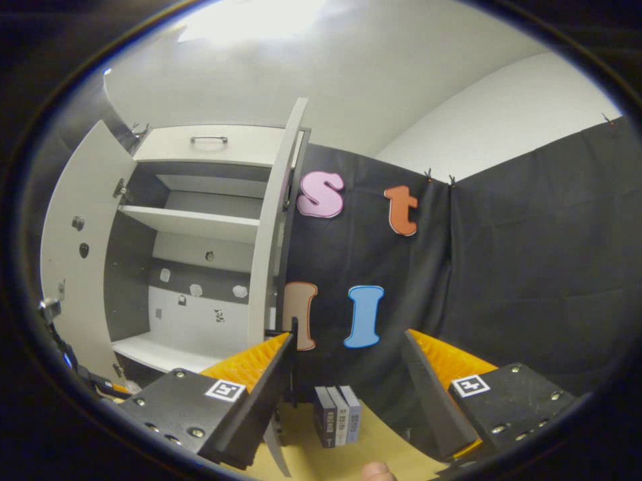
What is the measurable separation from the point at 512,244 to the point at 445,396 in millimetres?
768

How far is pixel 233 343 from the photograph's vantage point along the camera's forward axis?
2.171 feet

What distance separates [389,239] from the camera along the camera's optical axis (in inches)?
33.22

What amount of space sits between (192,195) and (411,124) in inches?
64.48

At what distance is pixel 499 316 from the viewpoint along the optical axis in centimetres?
49.6

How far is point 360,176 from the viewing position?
0.90m

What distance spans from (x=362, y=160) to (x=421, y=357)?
1.00m

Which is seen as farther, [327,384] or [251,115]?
[251,115]

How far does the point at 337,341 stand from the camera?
742 millimetres

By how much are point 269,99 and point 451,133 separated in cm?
131.8

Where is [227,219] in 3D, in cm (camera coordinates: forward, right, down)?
(44.3, -20.9, -5.3)

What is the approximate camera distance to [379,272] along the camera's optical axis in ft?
2.66

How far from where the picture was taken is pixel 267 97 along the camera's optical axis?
4.064ft

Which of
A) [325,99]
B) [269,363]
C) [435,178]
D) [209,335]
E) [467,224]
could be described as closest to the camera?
[269,363]

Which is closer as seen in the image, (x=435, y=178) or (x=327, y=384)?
(x=327, y=384)

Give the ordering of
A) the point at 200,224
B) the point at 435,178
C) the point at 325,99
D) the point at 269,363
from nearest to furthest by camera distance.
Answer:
the point at 269,363
the point at 200,224
the point at 435,178
the point at 325,99

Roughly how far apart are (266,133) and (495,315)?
38.27 inches

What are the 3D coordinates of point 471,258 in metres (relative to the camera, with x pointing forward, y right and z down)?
(0.690, 0.594, 0.078)

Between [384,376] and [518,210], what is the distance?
93.2cm

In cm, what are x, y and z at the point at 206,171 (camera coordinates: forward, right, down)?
(49.3, -31.5, -21.1)

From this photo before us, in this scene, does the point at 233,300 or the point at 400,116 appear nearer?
the point at 233,300

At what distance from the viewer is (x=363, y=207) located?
0.87m

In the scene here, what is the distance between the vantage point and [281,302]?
41.1cm
